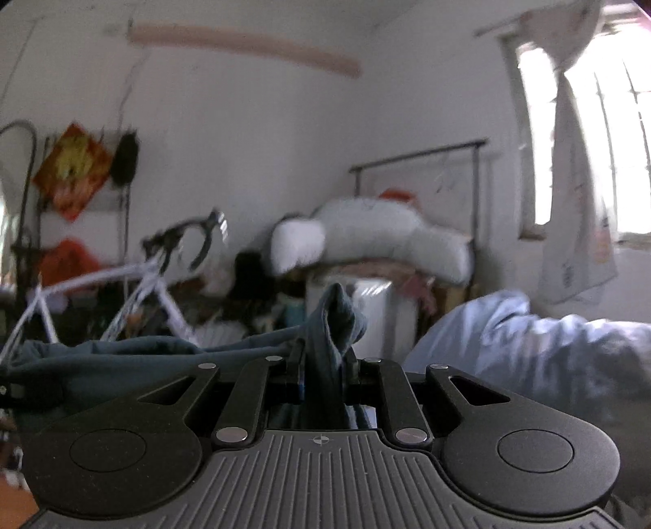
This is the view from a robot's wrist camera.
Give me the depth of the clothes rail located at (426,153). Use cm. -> 135.5 centimeters
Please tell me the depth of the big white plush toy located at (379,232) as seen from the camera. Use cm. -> 105.4 centimeters
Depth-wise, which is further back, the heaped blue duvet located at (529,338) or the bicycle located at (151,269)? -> the bicycle
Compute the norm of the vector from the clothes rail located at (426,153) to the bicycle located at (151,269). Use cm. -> 132.4 centimeters
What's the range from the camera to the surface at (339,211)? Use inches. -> 44.2 inches
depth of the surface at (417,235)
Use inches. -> 40.6 inches
